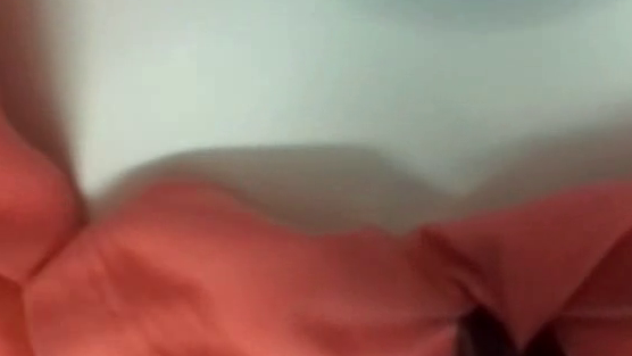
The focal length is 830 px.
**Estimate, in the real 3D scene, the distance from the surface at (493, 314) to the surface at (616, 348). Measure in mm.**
24 mm.

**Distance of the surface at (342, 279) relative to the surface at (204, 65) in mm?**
48 mm.

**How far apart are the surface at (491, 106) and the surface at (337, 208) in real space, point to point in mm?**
38 mm.

